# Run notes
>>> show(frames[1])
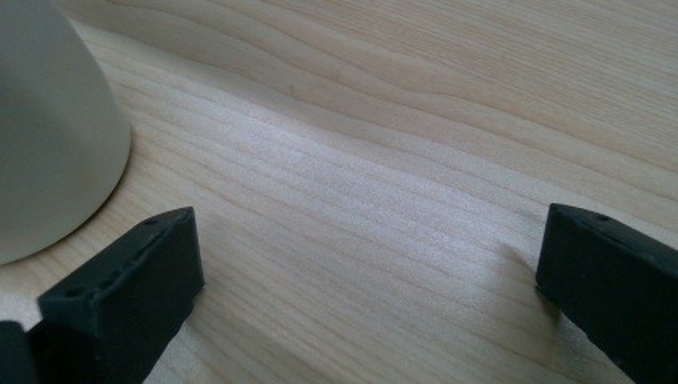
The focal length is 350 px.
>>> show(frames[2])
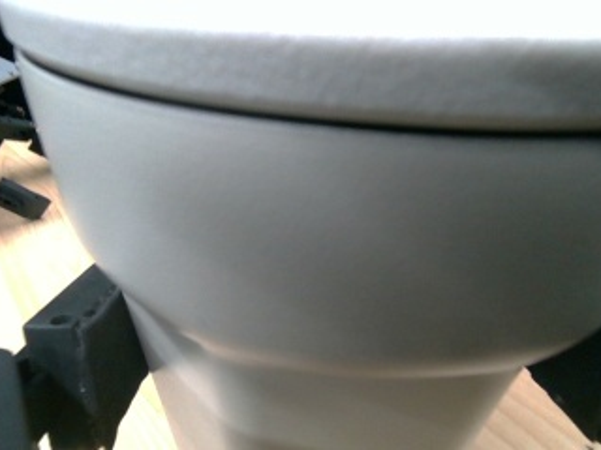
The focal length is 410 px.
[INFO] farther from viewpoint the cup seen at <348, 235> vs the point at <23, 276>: point at <23, 276>
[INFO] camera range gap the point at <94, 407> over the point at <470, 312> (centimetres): 2.0
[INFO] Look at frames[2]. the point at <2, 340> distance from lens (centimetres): 23.9
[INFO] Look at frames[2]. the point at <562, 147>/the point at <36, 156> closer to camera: point at <562, 147>
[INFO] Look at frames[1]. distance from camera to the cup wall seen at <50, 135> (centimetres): 8.2
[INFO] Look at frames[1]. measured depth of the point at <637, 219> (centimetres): 10.5
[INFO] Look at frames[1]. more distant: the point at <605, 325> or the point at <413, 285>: point at <413, 285>
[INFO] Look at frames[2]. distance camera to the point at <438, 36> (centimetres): 3.3
